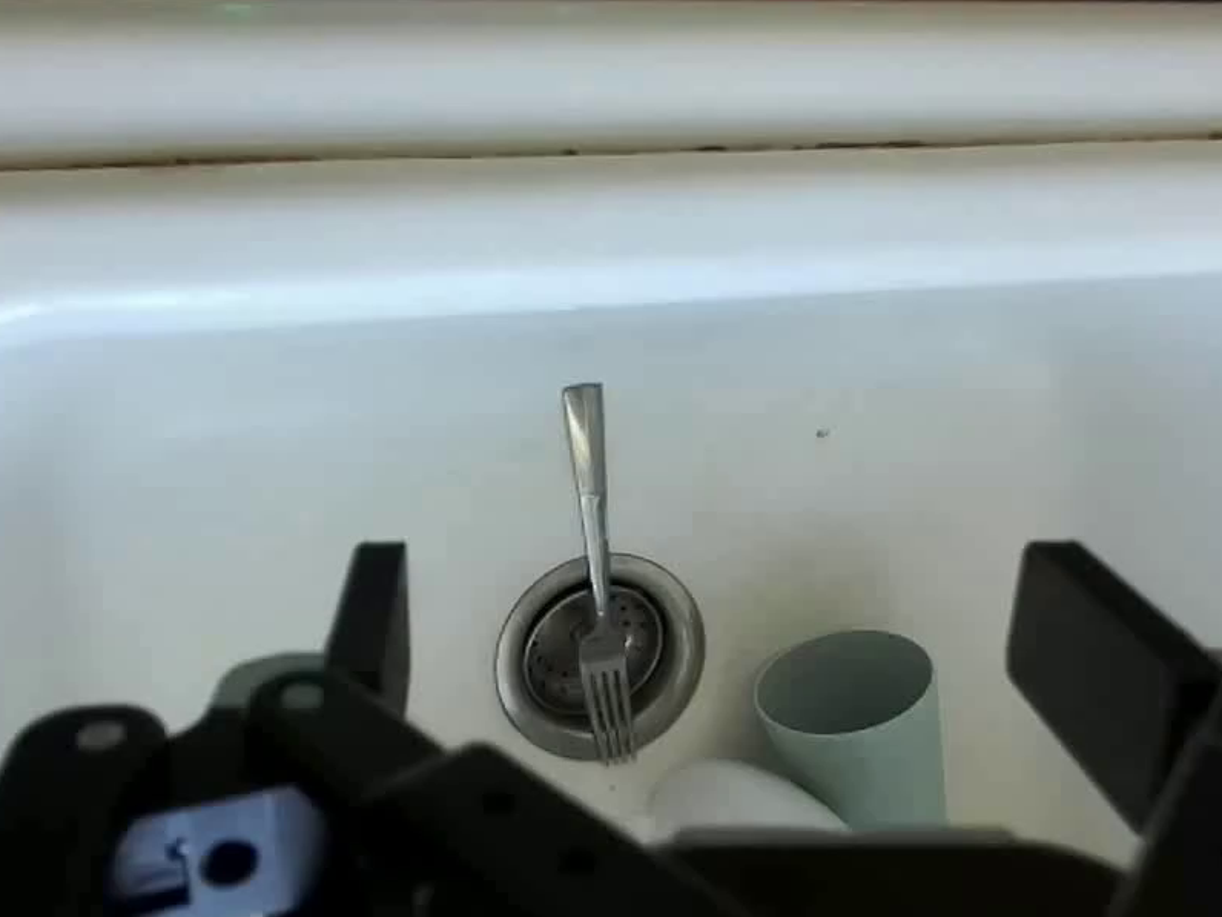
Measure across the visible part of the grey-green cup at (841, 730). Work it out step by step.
True size ≈ 8.1 cm
Opposite edges: (767, 736), (940, 724)
Apparent size = sqrt((940 - 767)^2 + (736 - 724)^2) = 173 px
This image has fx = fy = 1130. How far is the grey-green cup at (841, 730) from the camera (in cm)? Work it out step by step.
Depth = focal length * true size / apparent size = 1130 * 8.1 / 173 = 52.9 cm
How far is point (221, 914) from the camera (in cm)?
11.6
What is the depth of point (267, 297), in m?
0.324
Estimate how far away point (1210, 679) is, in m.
0.125
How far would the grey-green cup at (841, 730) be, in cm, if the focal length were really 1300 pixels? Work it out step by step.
Depth = focal length * true size / apparent size = 1300 * 8.1 / 173 = 60.9 cm
